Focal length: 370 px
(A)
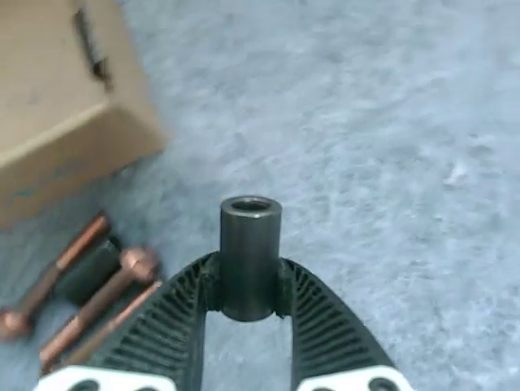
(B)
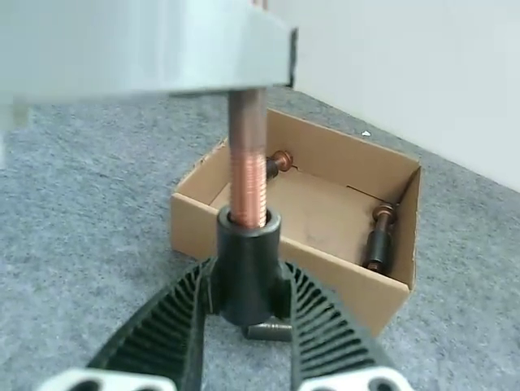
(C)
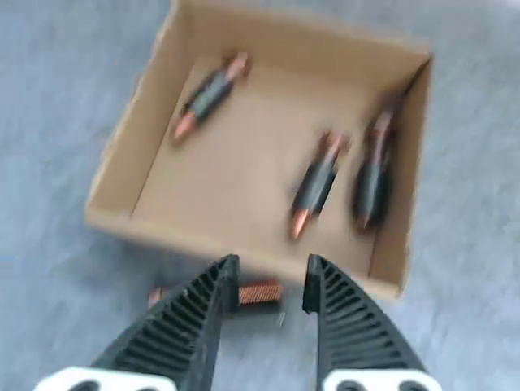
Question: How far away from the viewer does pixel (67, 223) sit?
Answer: Roughly 22.4 cm from the viewpoint.

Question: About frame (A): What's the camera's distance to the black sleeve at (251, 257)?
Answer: I'd say 11.0 cm.

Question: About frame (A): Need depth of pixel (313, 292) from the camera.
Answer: Its depth is about 10.6 cm.

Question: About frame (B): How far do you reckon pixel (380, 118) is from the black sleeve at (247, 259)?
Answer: Straight line: 40.3 cm.

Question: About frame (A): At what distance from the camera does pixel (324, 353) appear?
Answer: The camera is 8.3 cm from pixel (324, 353).

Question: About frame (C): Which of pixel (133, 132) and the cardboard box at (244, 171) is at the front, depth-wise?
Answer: Pixel (133, 132) is nearer the lens.

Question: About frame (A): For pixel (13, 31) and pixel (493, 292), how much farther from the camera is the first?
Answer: Around 6.2 cm deeper.

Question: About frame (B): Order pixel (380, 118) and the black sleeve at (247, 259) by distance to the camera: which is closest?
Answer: the black sleeve at (247, 259)

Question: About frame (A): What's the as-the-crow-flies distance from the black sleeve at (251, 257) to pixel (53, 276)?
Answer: Roughly 12.9 cm.

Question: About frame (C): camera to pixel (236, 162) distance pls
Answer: Maybe 24.0 cm.

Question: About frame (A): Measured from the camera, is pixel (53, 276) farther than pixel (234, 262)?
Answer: yes

